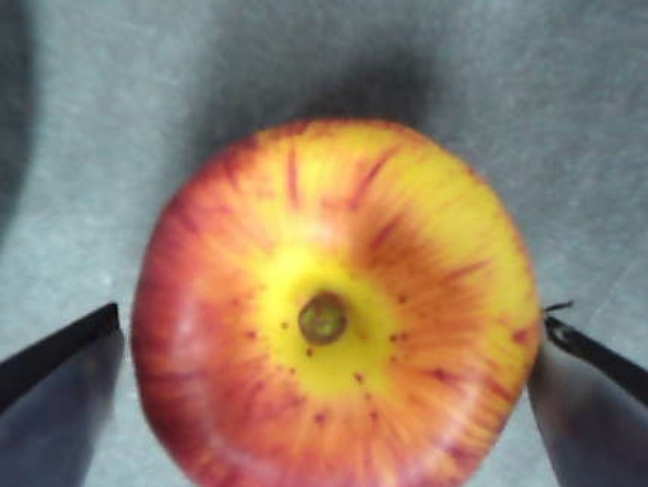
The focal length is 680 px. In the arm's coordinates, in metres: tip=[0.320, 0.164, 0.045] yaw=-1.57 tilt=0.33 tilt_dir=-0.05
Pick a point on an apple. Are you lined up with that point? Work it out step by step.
Apple: at (339, 321)
Going straight down, the gripper lands at: (325, 323)
Error right in the picture ≈ 0.001 m
Error up in the picture ≈ 0.007 m
Picture right, in the arm's axes = (cos(yaw), sin(yaw)) = (cos(-1.57), sin(-1.57)) = (0.001, -1.000)
Picture up, in the arm's axes = (-sin(yaw), cos(yaw)) = (1.000, 0.001)
Move = error right * picture right + error up * picture up = 0.001 * (0.001, -1.000) + 0.007 * (1.000, 0.001) = (0.007, -0.001) m
New position = tip + move = (0.320, 0.164) + (0.007, -0.001) = (0.327, 0.163) m
Distance to move = sqrt(0.007^2 + (-0.001)^2) = 0.007 m
Lined up (within 0.02 m)? 0.007 < 0.02, so yes
